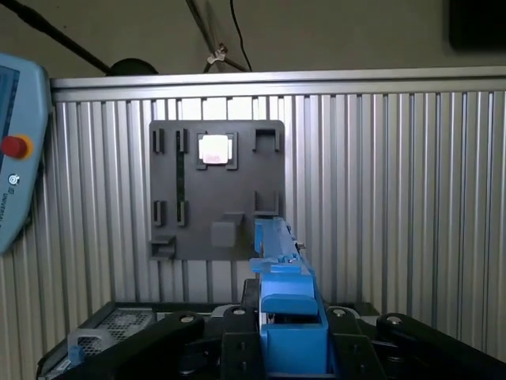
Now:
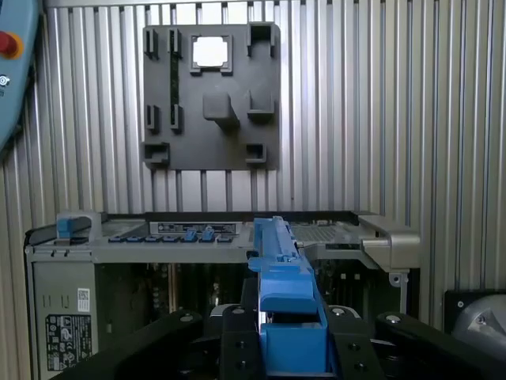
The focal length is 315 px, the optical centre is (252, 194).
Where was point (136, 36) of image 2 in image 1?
[142, 129]
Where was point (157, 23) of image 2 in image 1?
[163, 118]
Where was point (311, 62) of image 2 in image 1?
[315, 155]
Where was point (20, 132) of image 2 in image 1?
[30, 224]
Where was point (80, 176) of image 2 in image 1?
[88, 265]
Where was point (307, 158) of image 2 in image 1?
[311, 249]
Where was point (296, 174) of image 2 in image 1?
hidden
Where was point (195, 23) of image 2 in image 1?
[201, 118]
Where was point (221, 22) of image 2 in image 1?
[226, 117]
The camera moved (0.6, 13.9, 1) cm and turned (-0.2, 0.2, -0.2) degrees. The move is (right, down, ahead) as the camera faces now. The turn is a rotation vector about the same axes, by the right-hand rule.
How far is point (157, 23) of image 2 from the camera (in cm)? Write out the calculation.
Match in image 1: (163, 118)
Lens distortion: small
With the camera's turn undone = (163, 118) rotated by (0.2, -0.2, 0.2) degrees = (162, 116)
Shift in y = 116 - 23 = 93 px
Pixels from centre = 116 - 194 = -78 px
Depth = (focal length * move down - pixels from centre * move ahead) / shift = (315 * 13.9 - (-78) * 1) / 93 = (4378.5 - (-78)) / 93 = 4456.5 / 93 = 47.9 cm
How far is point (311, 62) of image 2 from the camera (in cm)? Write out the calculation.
Match in image 1: (315, 155)
Lens distortion: small
With the camera's turn undone = (315, 155) rotated by (0.2, -0.2, 0.2) degrees = (314, 154)
Shift in y = 154 - 62 = 92 px
Pixels from centre = 154 - 194 = -40 px
Depth = (focal length * move down - pixels from centre * move ahead) / shift = (315 * 13.9 - (-40) * 1) / 92 = (4378.5 - (-40)) / 92 = 4418.5 / 92 = 48.0 cm
